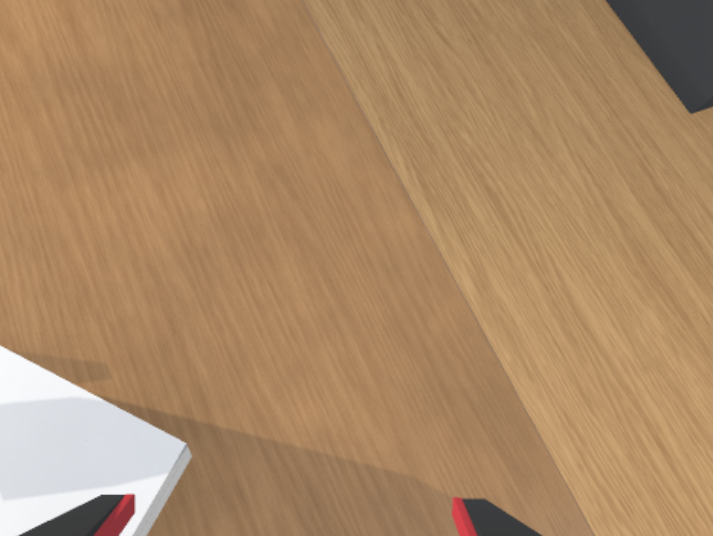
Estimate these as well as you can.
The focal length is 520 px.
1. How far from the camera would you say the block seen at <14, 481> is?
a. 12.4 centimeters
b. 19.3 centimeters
a
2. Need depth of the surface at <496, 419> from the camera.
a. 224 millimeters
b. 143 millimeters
a
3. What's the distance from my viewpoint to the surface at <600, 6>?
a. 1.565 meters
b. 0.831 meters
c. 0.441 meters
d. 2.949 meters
a
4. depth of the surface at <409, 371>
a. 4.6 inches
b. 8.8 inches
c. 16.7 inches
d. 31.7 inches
b
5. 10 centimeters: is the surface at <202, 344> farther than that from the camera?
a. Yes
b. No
a
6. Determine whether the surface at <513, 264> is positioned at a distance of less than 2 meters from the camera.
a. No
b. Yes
b
